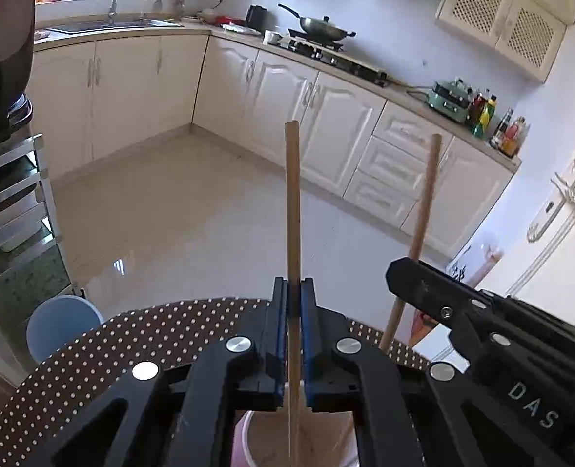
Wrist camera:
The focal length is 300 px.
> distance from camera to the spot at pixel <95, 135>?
125.1 centimeters
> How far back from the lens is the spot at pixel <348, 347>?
7.8 centimeters
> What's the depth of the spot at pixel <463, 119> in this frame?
133.7 centimeters
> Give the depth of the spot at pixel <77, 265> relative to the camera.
96.7 centimeters
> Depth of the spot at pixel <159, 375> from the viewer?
6.6 centimeters
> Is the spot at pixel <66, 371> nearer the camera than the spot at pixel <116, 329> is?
Yep
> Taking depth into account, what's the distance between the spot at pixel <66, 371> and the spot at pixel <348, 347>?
27.2 centimeters
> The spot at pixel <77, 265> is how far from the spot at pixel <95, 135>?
70.4 centimeters
